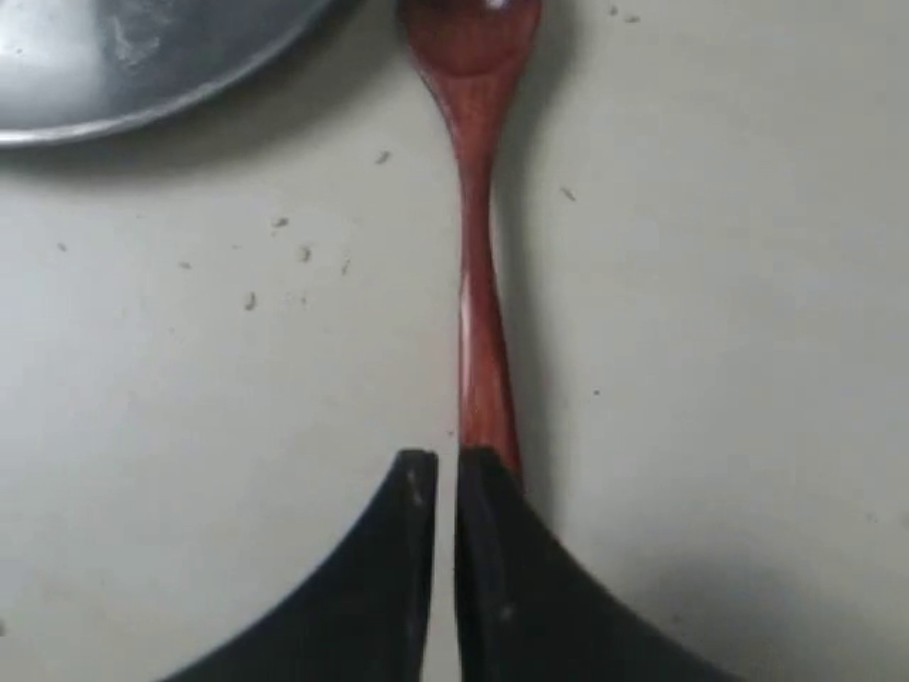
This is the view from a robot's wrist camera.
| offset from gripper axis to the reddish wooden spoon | 0.007 m to the right, 0.073 m up |
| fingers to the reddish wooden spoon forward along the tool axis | 0.105 m |
